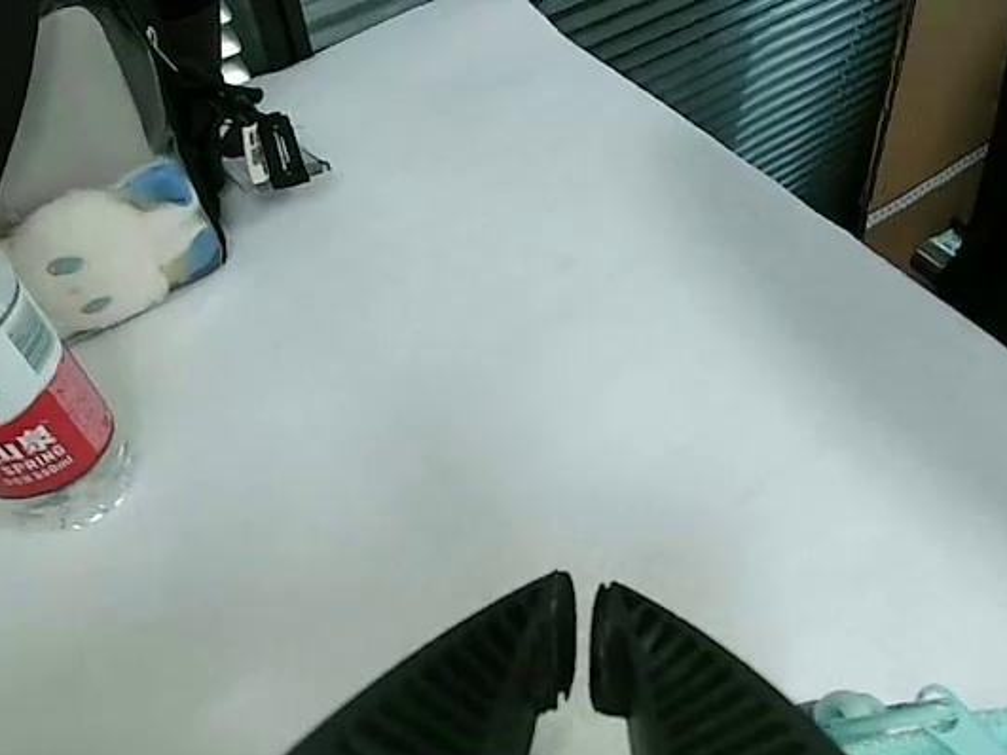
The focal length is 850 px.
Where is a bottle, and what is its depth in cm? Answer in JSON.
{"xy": [42, 429], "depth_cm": 35.0}
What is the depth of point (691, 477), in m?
0.428
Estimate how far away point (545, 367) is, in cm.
45.9
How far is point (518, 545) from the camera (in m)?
0.404
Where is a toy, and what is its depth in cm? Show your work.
Pixel: (99, 238)
Opposite edges: (84, 189), (146, 309)
Span in pixels = √((146 - 84)² + (309 - 189)²) = 135 px
True span ≈ 7.0 cm
Depth = focal length × true span / span in pixels = 850 × 7.0 / 135 = 44.1 cm
